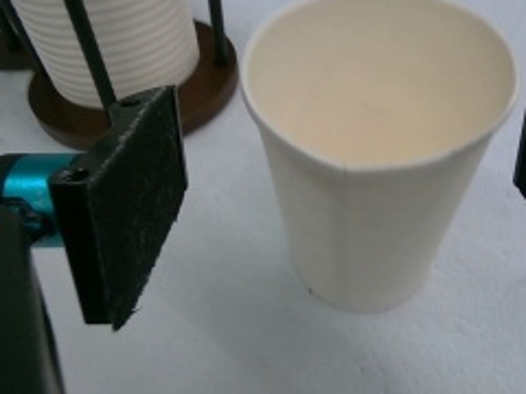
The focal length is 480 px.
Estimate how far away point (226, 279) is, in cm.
17.8
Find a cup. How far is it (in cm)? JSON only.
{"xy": [380, 68], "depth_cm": 15.4}
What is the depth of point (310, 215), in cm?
13.2
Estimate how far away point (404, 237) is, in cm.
13.1
